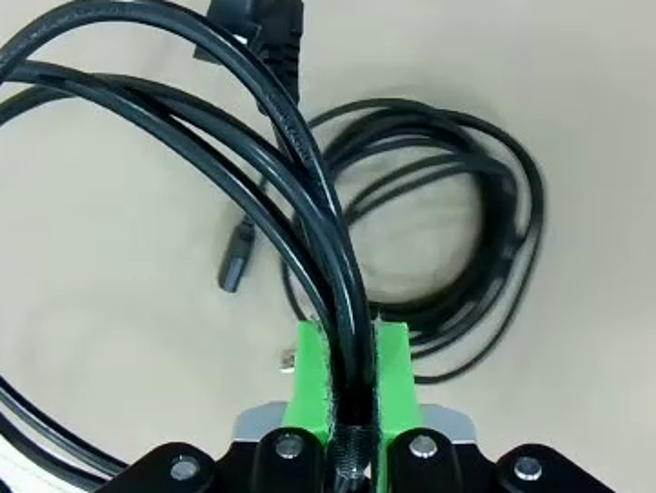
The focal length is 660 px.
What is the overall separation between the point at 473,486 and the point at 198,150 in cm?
8.5

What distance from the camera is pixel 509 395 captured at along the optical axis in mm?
373

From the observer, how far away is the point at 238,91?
321 mm

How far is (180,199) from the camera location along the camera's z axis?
33.6 centimetres

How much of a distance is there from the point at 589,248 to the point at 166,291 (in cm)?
23.4

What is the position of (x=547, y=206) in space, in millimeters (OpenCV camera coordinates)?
(118, -20, 340)

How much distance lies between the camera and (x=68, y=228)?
34.0 centimetres

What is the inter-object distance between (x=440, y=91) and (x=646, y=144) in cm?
12.1

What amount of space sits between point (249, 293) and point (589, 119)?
20.4cm

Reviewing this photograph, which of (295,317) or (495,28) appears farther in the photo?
(295,317)

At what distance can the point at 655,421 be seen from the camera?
0.383 metres

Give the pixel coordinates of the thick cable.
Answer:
[322, 228]

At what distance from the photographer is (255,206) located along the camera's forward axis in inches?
5.48

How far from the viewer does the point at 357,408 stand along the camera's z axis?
138 mm

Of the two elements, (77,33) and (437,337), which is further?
(437,337)

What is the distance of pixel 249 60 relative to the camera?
0.127m

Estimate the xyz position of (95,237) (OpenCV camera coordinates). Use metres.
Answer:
(-0.125, -0.004, 0.342)
